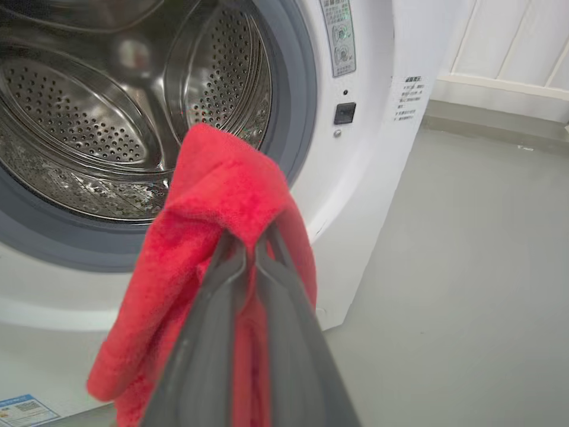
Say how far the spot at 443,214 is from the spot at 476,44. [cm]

101.7

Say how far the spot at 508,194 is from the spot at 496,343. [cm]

66.2

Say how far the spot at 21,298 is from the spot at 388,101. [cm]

44.2

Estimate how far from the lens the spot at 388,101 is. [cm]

30.3

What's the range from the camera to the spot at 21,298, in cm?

28.9

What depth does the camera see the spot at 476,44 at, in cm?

142.4

